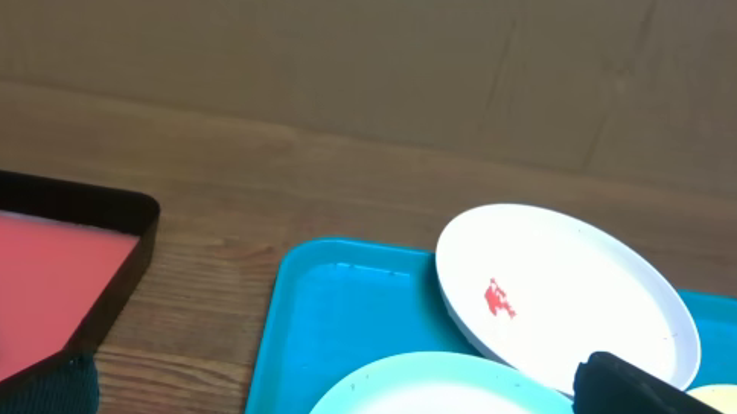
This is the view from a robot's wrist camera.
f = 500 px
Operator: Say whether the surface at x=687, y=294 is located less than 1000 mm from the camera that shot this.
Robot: yes
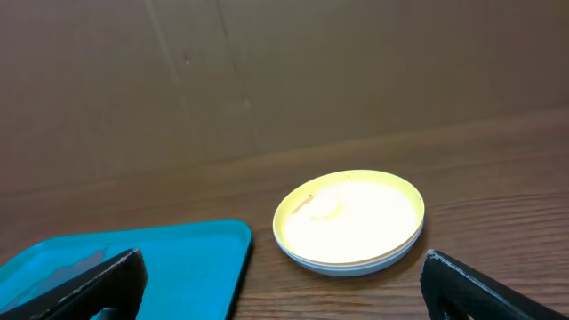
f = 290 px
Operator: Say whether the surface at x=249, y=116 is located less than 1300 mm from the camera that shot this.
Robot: yes
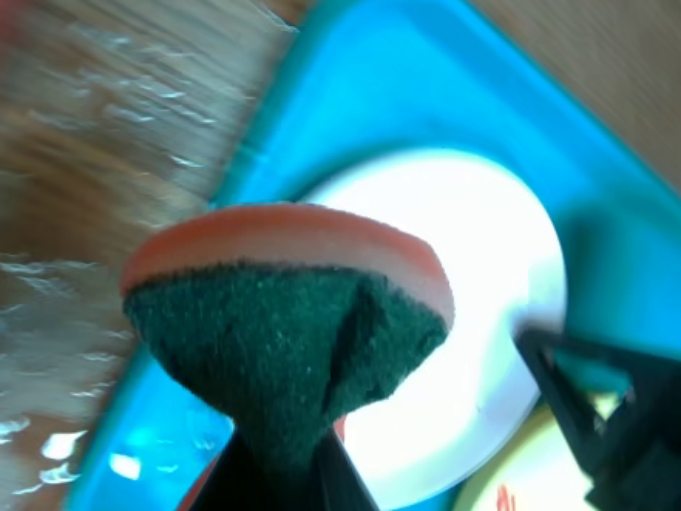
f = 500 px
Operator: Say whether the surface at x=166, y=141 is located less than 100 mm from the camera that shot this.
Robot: no
